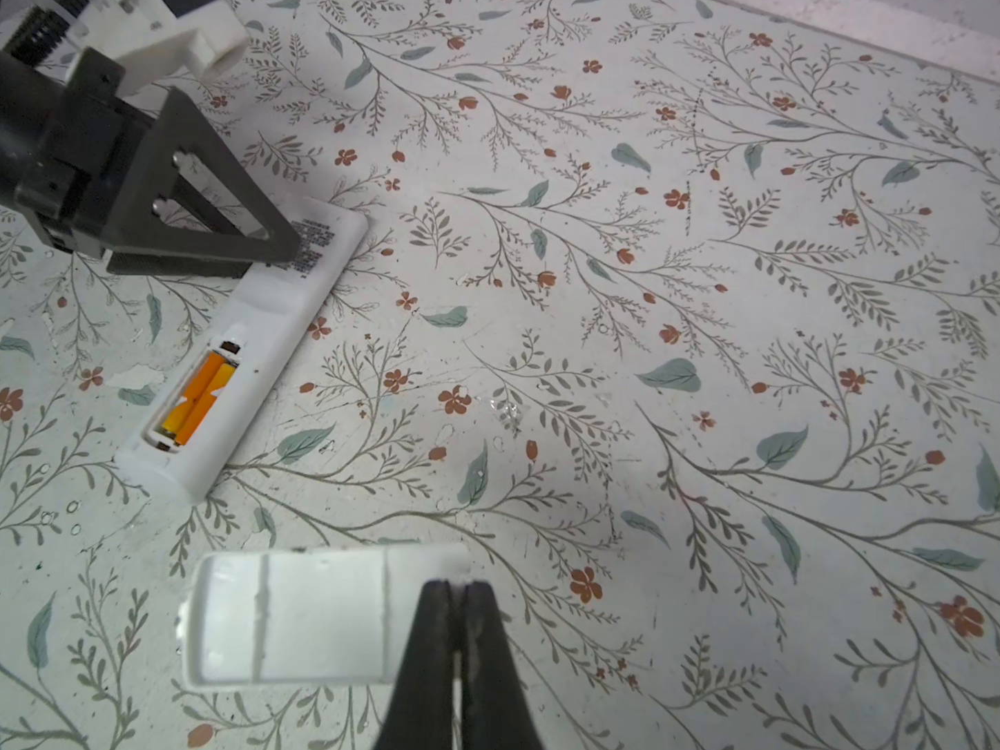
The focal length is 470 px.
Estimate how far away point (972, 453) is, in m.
0.23
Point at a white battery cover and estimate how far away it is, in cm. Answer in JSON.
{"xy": [295, 624], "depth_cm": 10.1}
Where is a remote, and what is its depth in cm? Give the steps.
Location: (267, 309)
Edges: (152, 492), (325, 202)
Span in the image = √((325 − 152)² + (492 − 202)²) = 338 px
True span ≈ 18.5 cm
Depth = focal length × true span ÷ span in the image = 470 × 18.5 ÷ 338 = 25.7 cm
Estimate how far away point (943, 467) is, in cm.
23.2
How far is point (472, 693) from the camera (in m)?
0.07
